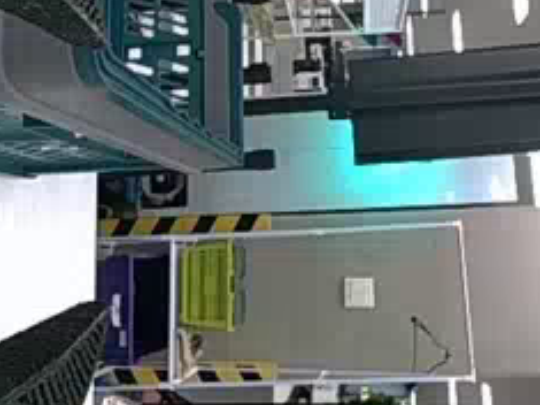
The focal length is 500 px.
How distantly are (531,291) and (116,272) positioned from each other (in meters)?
1.625

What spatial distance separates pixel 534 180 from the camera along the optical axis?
3.709 metres

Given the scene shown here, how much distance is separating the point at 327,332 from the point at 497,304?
0.717 meters

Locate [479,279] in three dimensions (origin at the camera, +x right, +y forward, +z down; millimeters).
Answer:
(876, 2047, 322)

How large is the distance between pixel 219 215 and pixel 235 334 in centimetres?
52.7

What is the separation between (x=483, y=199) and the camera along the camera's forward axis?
210.9cm

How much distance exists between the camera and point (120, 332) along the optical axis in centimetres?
169.3

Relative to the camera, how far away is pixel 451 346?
6.736 ft

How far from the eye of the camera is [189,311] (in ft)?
6.297

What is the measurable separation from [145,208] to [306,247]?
2.582ft

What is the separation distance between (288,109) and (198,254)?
2.382ft

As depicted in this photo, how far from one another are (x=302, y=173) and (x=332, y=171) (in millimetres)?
136

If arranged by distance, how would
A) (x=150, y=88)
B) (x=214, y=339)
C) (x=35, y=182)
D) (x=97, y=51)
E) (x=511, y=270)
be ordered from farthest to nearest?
(x=214, y=339) > (x=511, y=270) > (x=35, y=182) > (x=150, y=88) > (x=97, y=51)

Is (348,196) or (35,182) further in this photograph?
(348,196)

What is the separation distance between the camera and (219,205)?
2.324 metres

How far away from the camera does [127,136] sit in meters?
0.327

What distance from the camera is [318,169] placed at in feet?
7.415

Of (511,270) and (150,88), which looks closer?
(150,88)

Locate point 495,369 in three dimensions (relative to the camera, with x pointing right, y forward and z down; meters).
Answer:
(0.921, 2.008, 0.680)

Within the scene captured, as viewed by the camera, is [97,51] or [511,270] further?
[511,270]

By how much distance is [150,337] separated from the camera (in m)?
2.004

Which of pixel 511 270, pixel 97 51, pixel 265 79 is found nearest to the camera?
pixel 97 51

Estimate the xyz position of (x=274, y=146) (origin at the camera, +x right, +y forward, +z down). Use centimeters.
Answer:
(2.5, 231.3, -26.3)
